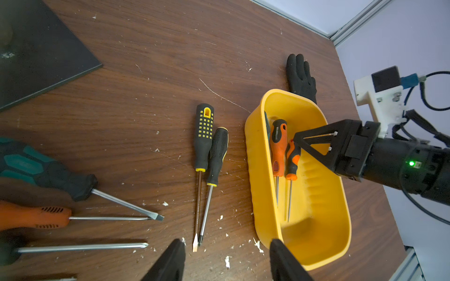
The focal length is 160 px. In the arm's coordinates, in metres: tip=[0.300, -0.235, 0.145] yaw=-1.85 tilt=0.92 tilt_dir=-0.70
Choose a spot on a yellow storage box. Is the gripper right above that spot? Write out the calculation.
Yellow storage box: at (316, 233)
Spot straight below the gripper: (177, 225)
Offset right in the image: about 0.245 m
Offset up in the image: about -0.019 m
Image right, in the arm's axes = (cos(yaw), sin(yaw)) = (cos(-1.85), sin(-1.85)) = (-0.276, -0.961)
Image up, in the arm's axes = (-sin(yaw), cos(yaw)) = (0.961, -0.276)
Move = offset right * image right + offset up * image up = 0.245 * (-0.276, -0.961) + (-0.019) * (0.961, -0.276) = (-0.086, -0.230) m
New position = tip + move = (0.300, -0.235) + (-0.086, -0.230) = (0.214, -0.465) m
Distance to move = sqrt((-0.086)^2 + (-0.230)^2) = 0.246 m
Lined up (within 0.02 m)? 0.246 >= 0.02, so no
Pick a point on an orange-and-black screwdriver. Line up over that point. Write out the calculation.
Orange-and-black screwdriver: at (279, 133)
Spot straight below the gripper: (177, 225)
Offset right in the image: about 0.160 m
Offset up in the image: about 0.143 m
Image right, in the arm's axes = (cos(yaw), sin(yaw)) = (cos(-1.85), sin(-1.85)) = (-0.276, -0.961)
Image up, in the arm's axes = (-sin(yaw), cos(yaw)) = (0.961, -0.276)
Move = offset right * image right + offset up * image up = 0.160 * (-0.276, -0.961) + 0.143 * (0.961, -0.276) = (0.093, -0.193) m
New position = tip + move = (0.300, -0.235) + (0.093, -0.193) = (0.393, -0.428) m
Distance to move = sqrt(0.093^2 + (-0.193)^2) = 0.214 m
Lined up before the move (within 0.02 m)? 0.214 >= 0.02, so no
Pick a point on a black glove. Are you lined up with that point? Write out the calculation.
Black glove: at (302, 83)
Spot straight below the gripper: (177, 225)
Offset right in the image: about 0.264 m
Offset up in the image: about 0.293 m
Image right, in the arm's axes = (cos(yaw), sin(yaw)) = (cos(-1.85), sin(-1.85)) = (-0.276, -0.961)
Image up, in the arm's axes = (-sin(yaw), cos(yaw)) = (0.961, -0.276)
Move = offset right * image right + offset up * image up = 0.264 * (-0.276, -0.961) + 0.293 * (0.961, -0.276) = (0.209, -0.335) m
New position = tip + move = (0.300, -0.235) + (0.209, -0.335) = (0.509, -0.570) m
Distance to move = sqrt(0.209^2 + (-0.335)^2) = 0.395 m
Lined up (within 0.02 m)? 0.395 >= 0.02, so no
